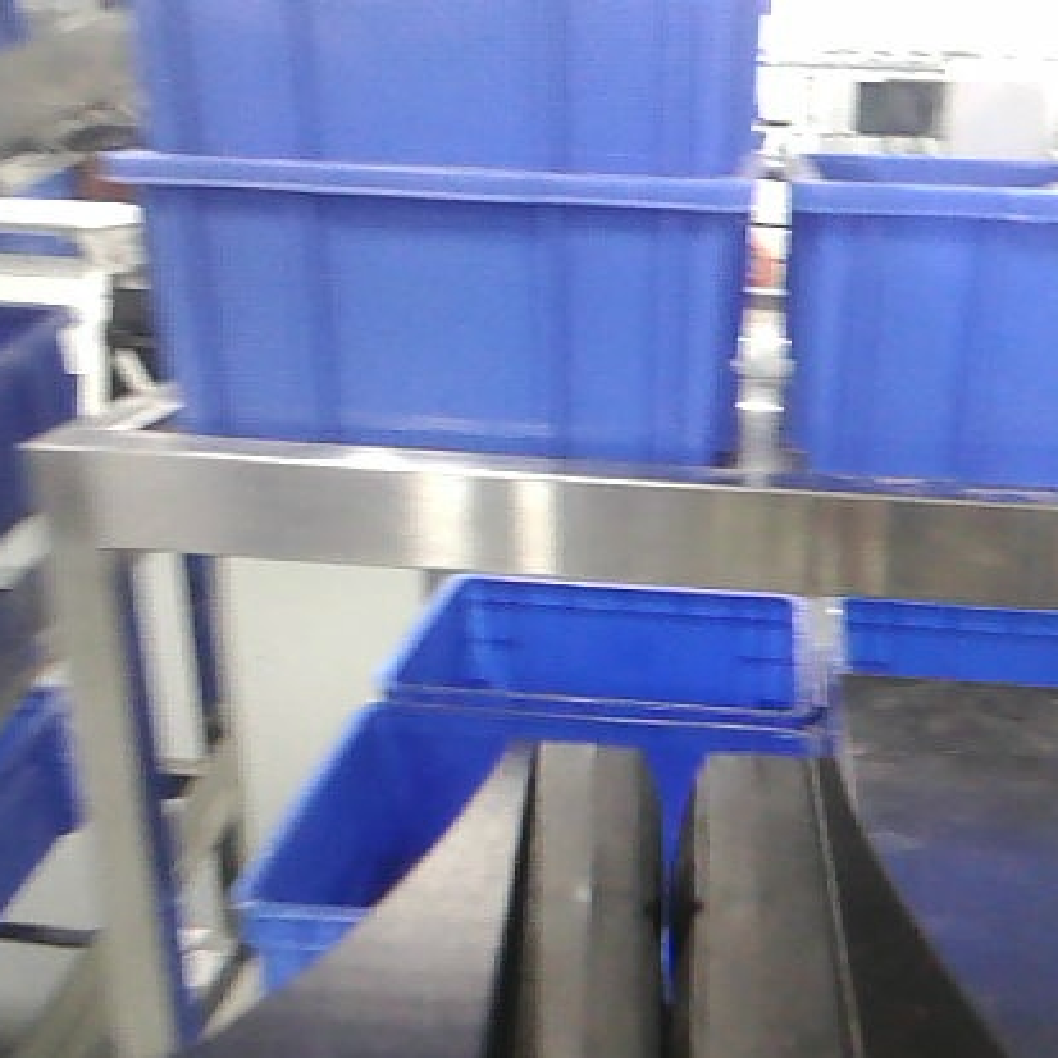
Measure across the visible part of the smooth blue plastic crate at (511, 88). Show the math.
Physical size ≈ 34.7 cm
Opposite edges: (147, 88), (754, 88)
Apparent size = 754 - 147 = 607 px
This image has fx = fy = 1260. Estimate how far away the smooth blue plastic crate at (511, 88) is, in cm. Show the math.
Depth = focal length · physical size / apparent size = 1260 · 34.7 / 607 = 72.0 cm
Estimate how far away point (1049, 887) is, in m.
0.521
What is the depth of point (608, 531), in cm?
68.8
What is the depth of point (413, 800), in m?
1.372
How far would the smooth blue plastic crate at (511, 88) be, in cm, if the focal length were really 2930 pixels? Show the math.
Depth = focal length · physical size / apparent size = 2930 · 34.7 / 607 = 167.5 cm
